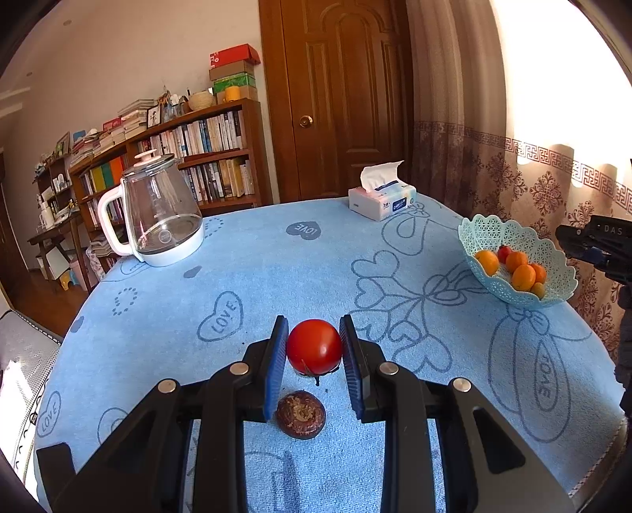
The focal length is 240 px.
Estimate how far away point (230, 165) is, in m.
1.161
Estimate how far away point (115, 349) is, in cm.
22.1
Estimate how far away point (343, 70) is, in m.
1.025
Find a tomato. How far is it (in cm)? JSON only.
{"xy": [313, 346], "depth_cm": 10.1}
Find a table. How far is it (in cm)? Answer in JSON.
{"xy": [276, 268], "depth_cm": 35.4}
